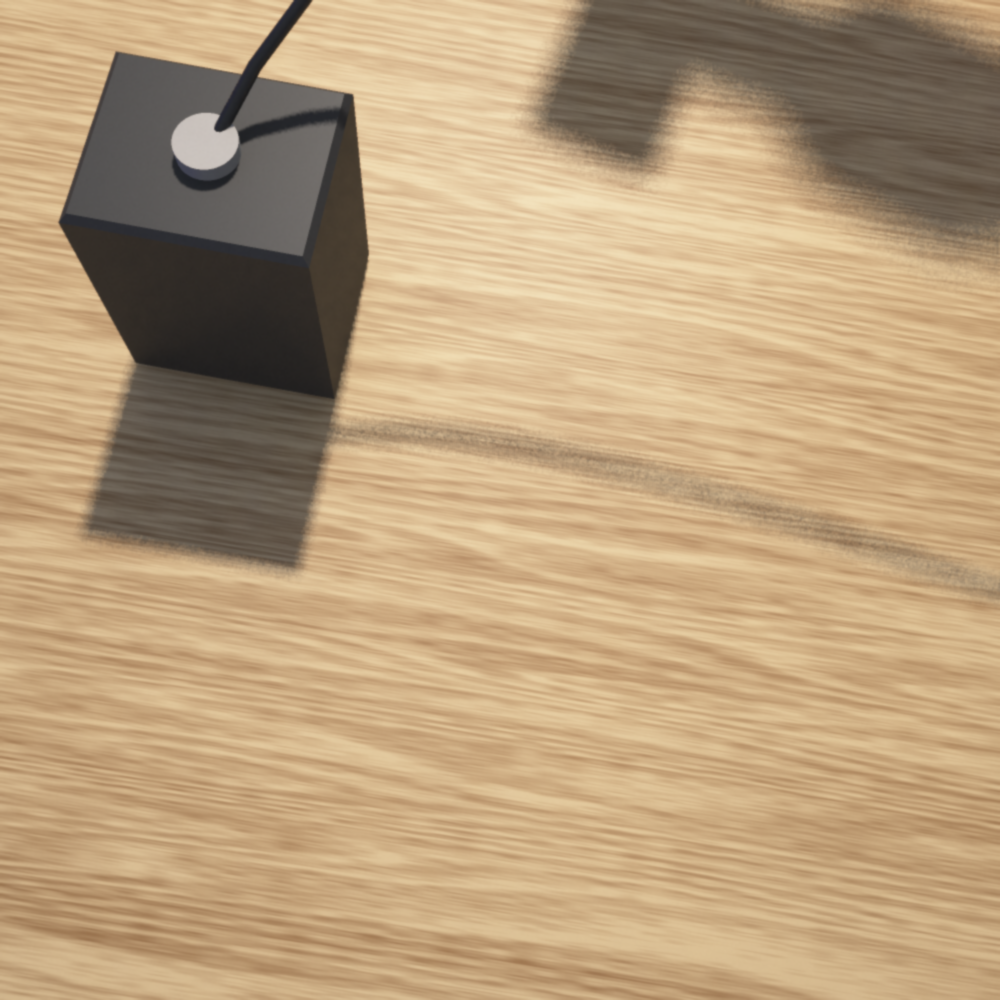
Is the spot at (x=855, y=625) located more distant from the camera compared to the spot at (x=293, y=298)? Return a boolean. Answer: True
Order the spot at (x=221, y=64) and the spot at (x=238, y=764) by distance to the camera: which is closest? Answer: The spot at (x=238, y=764)
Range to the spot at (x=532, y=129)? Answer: 43.4cm
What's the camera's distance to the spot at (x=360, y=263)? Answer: 39.7cm
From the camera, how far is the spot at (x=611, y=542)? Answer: 38.6cm
